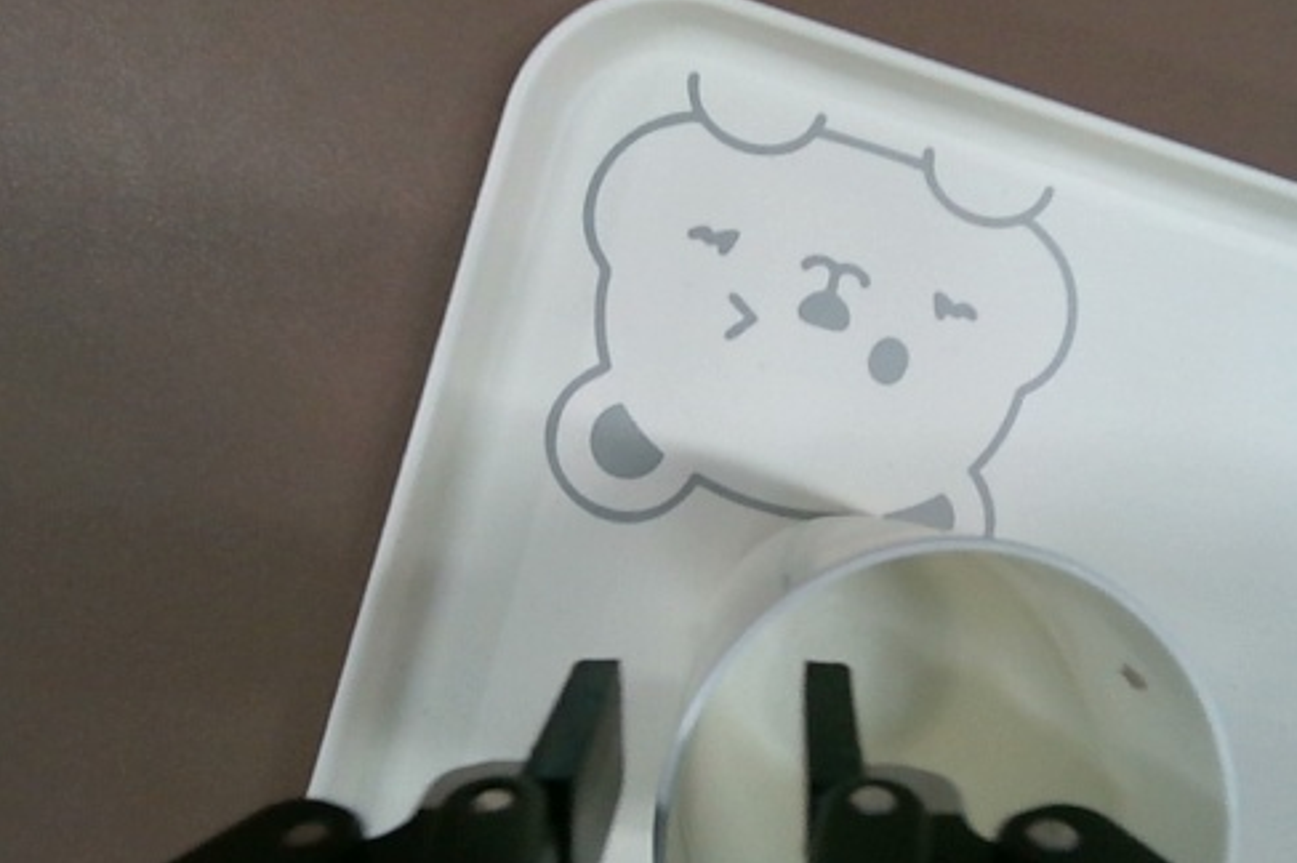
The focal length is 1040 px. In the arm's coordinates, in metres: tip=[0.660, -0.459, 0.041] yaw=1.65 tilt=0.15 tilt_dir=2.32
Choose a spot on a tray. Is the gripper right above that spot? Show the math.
Tray: pixel (792, 270)
Spot straight below the gripper: (705, 740)
Error right in the picture ≈ 0.021 m
Error up in the picture ≈ 0.082 m
Picture right, in the arm's axes = (cos(yaw), sin(yaw)) = (cos(1.65), sin(1.65)) = (-0.079, 0.997)
Picture up, in the arm's axes = (-sin(yaw), cos(yaw)) = (-0.997, -0.079)
Move = error right × picture right + error up × picture up = 0.021 × (-0.079, 0.997) + 0.082 × (-0.997, -0.079) = (-0.083, 0.014) m
Goal = tip + move = (0.660, -0.459) + (-0.083, 0.014) = (0.577, -0.445) m
Distance to move = √((-0.083)² + 0.014²) = 0.084 m
Lined up (within 0.02 m)? 0.084 ≥ 0.02, so no
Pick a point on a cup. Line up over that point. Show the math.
Cup: pixel (1010, 675)
Spot straight below the gripper: (705, 740)
Error right in the picture ≈ 0.058 m
Error up in the picture ≈ 0.003 m
Picture right, in the arm's axes = (cos(yaw), sin(yaw)) = (cos(1.65), sin(1.65)) = (-0.079, 0.997)
Picture up, in the arm's axes = (-sin(yaw), cos(yaw)) = (-0.997, -0.079)
Move = error right × picture right + error up × picture up = 0.058 × (-0.079, 0.997) + 0.003 × (-0.997, -0.079) = (-0.008, 0.058) m
Goal = tip + move = (0.660, -0.459) + (-0.008, 0.058) = (0.652, -0.401) m
Distance to move = √((-0.008)² + 0.058²) = 0.059 m
Lined up before the move (within 0.02 m)? 0.059 ≥ 0.02, so no
